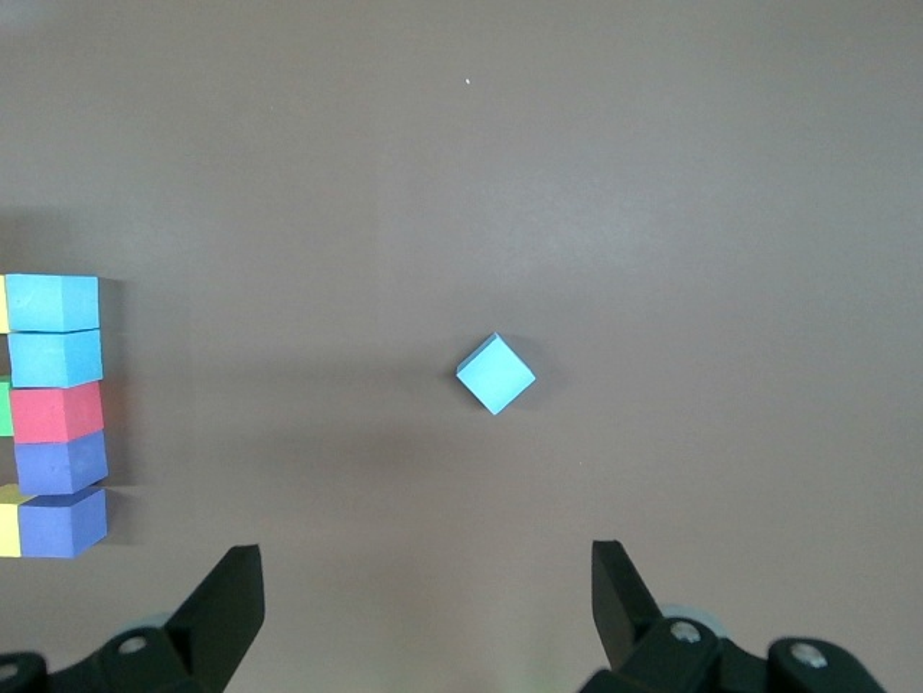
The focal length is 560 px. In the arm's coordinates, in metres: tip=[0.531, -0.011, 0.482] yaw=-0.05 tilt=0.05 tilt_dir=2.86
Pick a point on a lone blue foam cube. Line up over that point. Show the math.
Lone blue foam cube: pixel (495, 373)
Where the gripper would land: (469, 362)
Error right in the image ~ 0.028 m
Error up in the image ~ -0.011 m
Image right, in the arm's axes = (cos(yaw), sin(yaw)) = (cos(-0.05), sin(-0.05)) = (0.999, -0.050)
Image up, in the arm's axes = (-sin(yaw), cos(yaw)) = (0.050, 0.999)
Move = error right * image right + error up * image up = 0.028 * (0.999, -0.050) + (-0.011) * (0.050, 0.999) = (0.027, -0.012) m
Target = tip + move = (0.531, -0.011) + (0.027, -0.012) = (0.558, -0.023) m
Distance to move = sqrt(0.027**2 + (-0.012)**2) = 0.030 m
Lined up before moving (within 0.02 m)? 0.030 >= 0.02, so no
